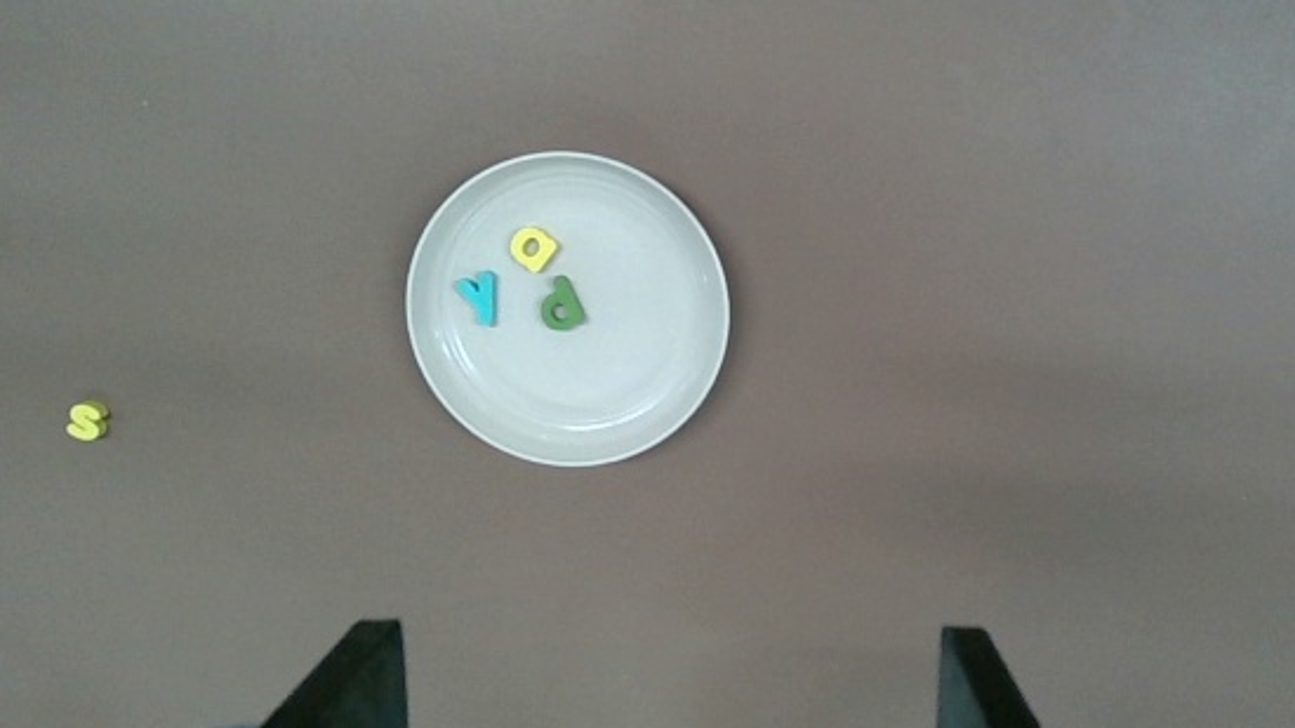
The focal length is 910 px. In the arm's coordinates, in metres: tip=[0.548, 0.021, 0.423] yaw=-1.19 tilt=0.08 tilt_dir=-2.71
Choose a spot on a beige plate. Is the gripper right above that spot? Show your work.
Beige plate: pixel (620, 371)
Where the gripper would land: (713, 281)
Error right in the picture ≈ -0.061 m
Error up in the picture ≈ -0.060 m
Picture right, in the arm's axes = (cos(yaw), sin(yaw)) = (cos(-1.19), sin(-1.19)) = (0.372, -0.928)
Picture up, in the arm's axes = (-sin(yaw), cos(yaw)) = (0.928, 0.372)
Move = error right · picture right + error up · picture up = -0.061 · (0.372, -0.928) + (-0.060) · (0.928, 0.372) = (-0.078, 0.034) m
Goal = tip + move = (0.548, 0.021) + (-0.078, 0.034) = (0.470, 0.055) m
Distance to move = √((-0.078)² + 0.034²) = 0.085 m
Lined up (within 0.02 m)? 0.085 ≥ 0.02, so no
